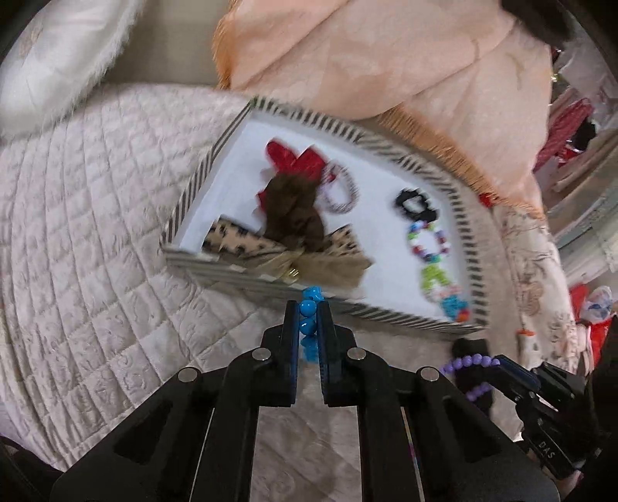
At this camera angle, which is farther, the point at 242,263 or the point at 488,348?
the point at 488,348

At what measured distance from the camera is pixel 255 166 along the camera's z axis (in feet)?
0.779

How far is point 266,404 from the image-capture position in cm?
6.6

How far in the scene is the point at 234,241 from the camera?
0.554 ft

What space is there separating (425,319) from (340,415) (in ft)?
0.348

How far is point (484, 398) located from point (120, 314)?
1.060ft

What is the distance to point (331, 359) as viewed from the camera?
79 mm

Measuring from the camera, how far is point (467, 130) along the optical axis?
13.08 inches

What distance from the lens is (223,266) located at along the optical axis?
14.7 centimetres

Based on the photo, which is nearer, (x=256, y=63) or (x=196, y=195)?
(x=196, y=195)

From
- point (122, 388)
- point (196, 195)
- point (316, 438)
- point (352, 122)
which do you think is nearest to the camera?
point (122, 388)

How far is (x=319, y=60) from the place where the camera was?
27.3 centimetres

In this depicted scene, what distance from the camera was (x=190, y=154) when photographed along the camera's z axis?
22.0 cm

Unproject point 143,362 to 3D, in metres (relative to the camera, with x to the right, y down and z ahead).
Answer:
(-0.113, 0.076, 0.124)

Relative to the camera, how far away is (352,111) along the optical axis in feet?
1.083

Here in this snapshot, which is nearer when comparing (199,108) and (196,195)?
(196,195)

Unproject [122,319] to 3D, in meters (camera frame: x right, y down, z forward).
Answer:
(-0.135, 0.049, 0.131)

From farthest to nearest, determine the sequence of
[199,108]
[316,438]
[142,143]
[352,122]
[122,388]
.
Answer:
[352,122], [199,108], [142,143], [316,438], [122,388]

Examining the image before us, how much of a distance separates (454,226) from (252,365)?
343mm

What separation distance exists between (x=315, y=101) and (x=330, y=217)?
0.216 m

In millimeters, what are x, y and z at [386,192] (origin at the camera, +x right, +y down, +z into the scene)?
(105, -79, 292)

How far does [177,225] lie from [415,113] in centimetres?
38.7

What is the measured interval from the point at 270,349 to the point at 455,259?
0.302 metres
